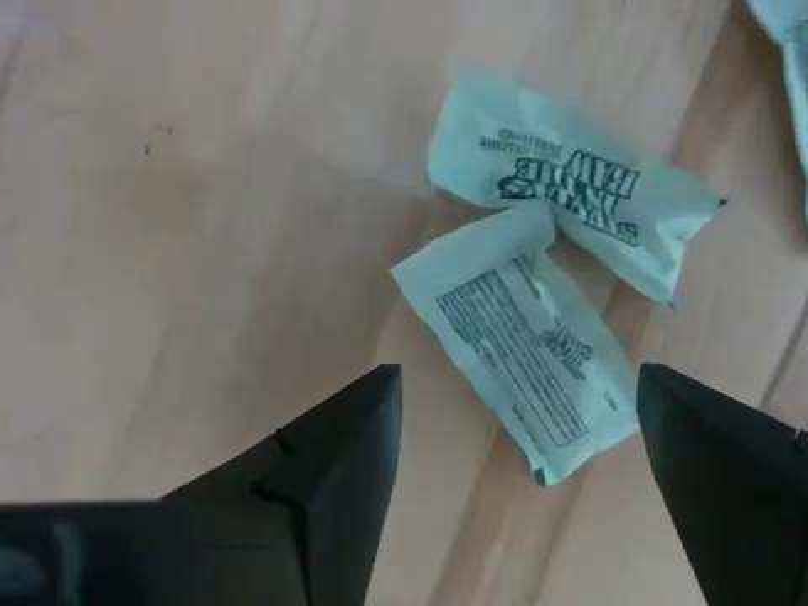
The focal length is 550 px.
Q: how far are the fingertips from the packet at (509, 313) (centimetres)? Number only. Answer: 1.7
